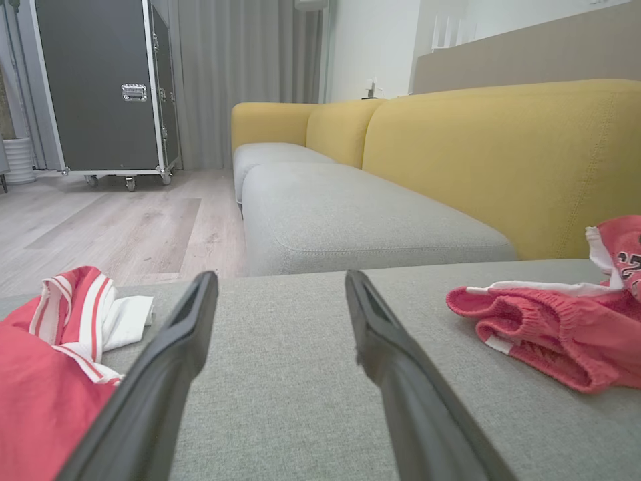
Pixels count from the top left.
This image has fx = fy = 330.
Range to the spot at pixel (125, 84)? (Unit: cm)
204.5cm

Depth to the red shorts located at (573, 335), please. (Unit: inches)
10.3in

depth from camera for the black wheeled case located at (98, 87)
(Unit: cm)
200.1cm

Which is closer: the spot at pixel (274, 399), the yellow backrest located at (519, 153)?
The spot at pixel (274, 399)

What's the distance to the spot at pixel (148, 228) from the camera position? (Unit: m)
1.595m

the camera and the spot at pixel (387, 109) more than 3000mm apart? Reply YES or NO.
NO

